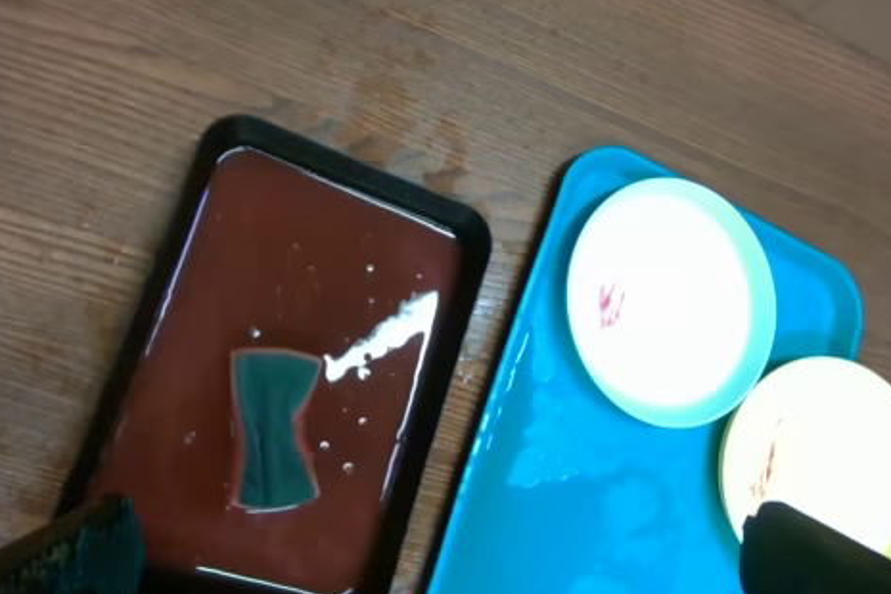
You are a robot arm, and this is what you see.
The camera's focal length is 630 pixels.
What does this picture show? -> A black-rimmed tray of reddish-brown liquid with a green sponge-like pad in it sits beside a bright blue tray holding two pale plates.
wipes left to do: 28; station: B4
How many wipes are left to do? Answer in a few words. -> 28 wipes
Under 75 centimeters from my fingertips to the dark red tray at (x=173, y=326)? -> yep
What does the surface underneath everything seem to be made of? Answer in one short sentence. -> It seems to be made of wood.
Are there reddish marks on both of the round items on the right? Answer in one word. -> Yes
